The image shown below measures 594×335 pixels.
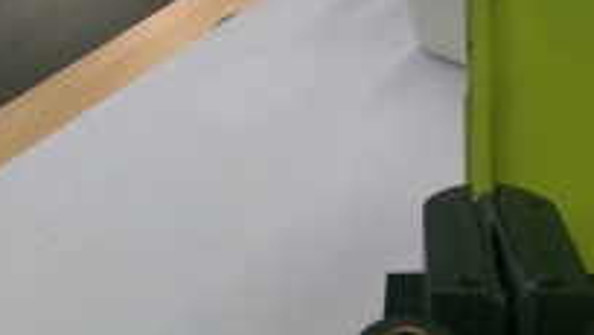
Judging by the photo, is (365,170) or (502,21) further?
(365,170)

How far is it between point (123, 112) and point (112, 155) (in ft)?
0.129

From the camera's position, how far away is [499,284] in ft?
0.253

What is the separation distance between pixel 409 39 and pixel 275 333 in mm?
212

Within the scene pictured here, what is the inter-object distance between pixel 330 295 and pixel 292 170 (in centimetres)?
8.5

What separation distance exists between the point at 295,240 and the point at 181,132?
0.390 ft

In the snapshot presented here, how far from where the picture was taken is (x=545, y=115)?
0.351 feet

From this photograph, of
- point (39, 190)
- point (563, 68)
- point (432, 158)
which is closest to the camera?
point (563, 68)

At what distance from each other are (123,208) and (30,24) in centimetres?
174.9

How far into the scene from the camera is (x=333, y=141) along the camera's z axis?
0.353m

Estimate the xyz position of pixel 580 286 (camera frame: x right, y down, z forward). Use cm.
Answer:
(3.3, 1.4, 6.8)

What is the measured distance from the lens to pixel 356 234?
0.993 ft

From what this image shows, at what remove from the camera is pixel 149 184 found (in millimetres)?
368

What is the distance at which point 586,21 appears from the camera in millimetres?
118

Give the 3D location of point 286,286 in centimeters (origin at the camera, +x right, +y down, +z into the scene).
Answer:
(-0.4, 5.5, 29.3)

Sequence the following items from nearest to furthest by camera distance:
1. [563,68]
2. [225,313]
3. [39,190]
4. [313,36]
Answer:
[563,68] < [225,313] < [39,190] < [313,36]

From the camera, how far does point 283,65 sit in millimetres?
414

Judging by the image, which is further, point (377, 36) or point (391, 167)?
point (377, 36)

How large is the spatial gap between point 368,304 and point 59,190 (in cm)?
20.1

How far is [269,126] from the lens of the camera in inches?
14.79

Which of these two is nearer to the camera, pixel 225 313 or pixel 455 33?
pixel 225 313

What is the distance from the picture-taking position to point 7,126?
482 mm

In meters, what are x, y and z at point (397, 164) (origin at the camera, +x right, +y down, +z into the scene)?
(0.053, -0.002, 0.327)
